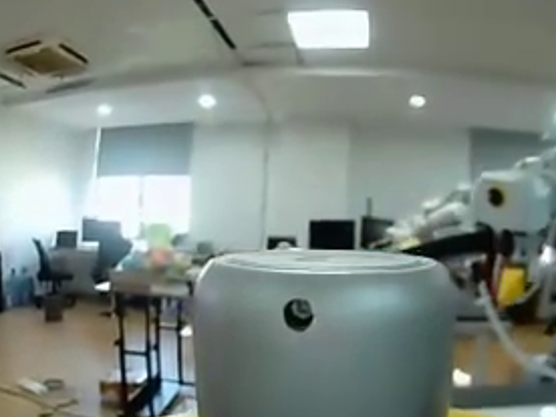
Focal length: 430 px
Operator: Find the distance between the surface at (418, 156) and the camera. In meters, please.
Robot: Roughly 4.99 meters
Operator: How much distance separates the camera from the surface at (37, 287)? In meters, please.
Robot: Roughly 4.88 meters
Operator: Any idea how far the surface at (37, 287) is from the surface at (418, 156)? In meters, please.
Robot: Roughly 5.13 meters
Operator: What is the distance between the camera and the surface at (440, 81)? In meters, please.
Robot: Roughly 3.76 meters
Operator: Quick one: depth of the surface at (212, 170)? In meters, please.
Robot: Roughly 5.32 meters
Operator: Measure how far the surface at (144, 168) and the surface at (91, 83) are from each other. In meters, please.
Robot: Roughly 1.44 meters
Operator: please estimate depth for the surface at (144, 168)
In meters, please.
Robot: Roughly 5.36 meters
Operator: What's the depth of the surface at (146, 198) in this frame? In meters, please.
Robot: Roughly 5.34 meters
